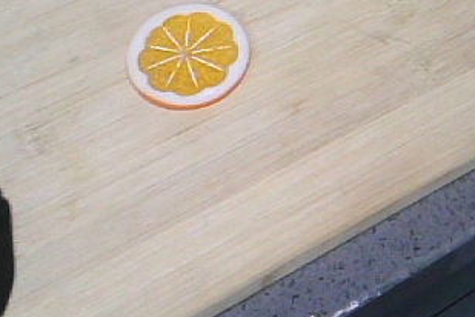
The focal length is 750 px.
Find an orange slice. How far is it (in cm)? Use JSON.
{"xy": [189, 51], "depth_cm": 35.1}
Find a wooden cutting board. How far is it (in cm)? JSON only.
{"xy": [401, 63], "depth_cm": 34.8}
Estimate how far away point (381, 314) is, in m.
0.315
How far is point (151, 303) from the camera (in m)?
0.288
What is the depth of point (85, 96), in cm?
34.1
